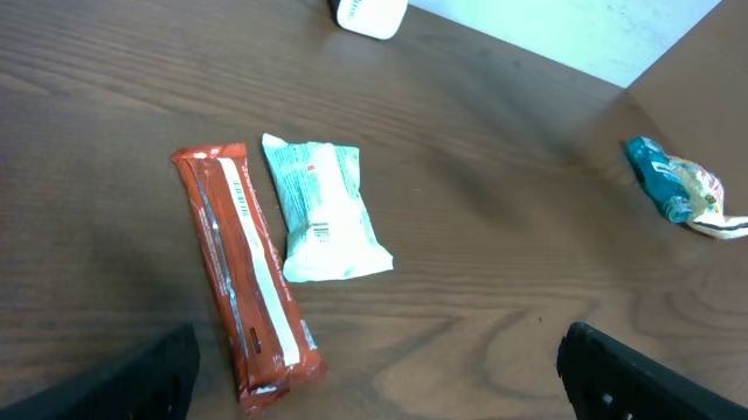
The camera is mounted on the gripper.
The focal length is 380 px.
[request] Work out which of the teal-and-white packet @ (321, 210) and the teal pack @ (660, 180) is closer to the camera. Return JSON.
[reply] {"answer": "teal-and-white packet"}
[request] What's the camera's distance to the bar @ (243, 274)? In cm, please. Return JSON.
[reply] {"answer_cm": 23}
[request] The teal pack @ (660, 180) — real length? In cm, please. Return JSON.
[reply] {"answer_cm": 17}
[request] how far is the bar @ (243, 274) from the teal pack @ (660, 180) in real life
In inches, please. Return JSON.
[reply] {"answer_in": 27}
